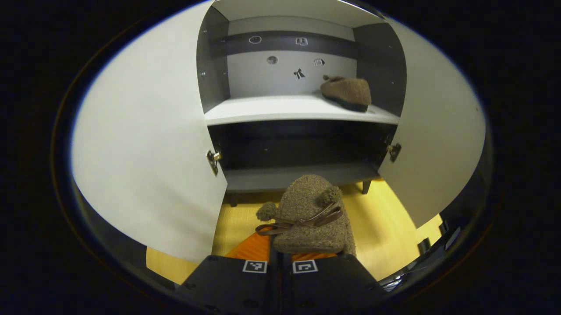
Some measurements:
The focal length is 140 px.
the open shoe cabinet located at [302, 110] depth:
26.6 cm
closer one (pixel [188, 168], pixel [353, 177]):
Pixel [188, 168]
pixel [249, 111] observed depth:
27.1 cm
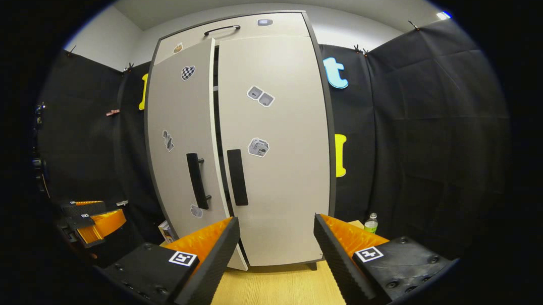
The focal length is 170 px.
the shoe cabinet located at [270, 126] depth:
36.6 cm
closer one (pixel [161, 154], pixel [364, 162]):
Pixel [161, 154]
the tall beige two-door cabinet located at [276, 163] observed depth:
37.7 cm
